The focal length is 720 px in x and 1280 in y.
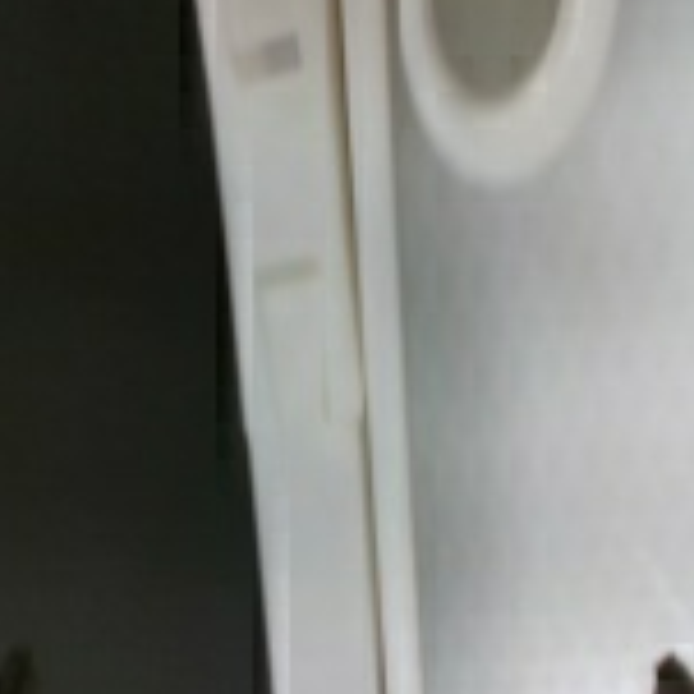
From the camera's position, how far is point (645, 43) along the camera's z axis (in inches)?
5.52

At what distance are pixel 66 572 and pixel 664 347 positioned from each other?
0.452ft

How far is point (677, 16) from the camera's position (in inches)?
5.47

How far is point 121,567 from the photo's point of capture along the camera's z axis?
0.17 metres

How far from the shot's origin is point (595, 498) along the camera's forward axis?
0.16 metres

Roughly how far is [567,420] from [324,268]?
0.194 ft

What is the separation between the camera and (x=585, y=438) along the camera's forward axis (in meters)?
0.15

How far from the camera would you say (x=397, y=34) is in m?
0.12

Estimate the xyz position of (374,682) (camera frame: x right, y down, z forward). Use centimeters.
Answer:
(0.5, 3.6, 13.9)

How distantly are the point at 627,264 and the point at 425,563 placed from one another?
5.4cm

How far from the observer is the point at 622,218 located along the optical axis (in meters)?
0.15

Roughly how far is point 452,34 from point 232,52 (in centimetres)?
4.1

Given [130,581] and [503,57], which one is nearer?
[503,57]

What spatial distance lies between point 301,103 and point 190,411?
61 millimetres

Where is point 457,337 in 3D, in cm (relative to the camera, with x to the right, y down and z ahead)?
(2.3, -0.1, 15.3)

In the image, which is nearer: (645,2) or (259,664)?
(645,2)

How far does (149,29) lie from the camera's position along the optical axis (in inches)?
5.98

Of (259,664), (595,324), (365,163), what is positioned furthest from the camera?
(259,664)

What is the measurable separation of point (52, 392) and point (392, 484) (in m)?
0.09

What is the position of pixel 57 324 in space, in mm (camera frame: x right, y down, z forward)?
(-67, -3, 165)

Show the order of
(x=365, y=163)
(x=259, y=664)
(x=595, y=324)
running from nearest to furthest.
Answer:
(x=365, y=163) < (x=595, y=324) < (x=259, y=664)

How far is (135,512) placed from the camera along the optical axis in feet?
0.56

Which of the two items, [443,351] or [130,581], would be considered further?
[130,581]
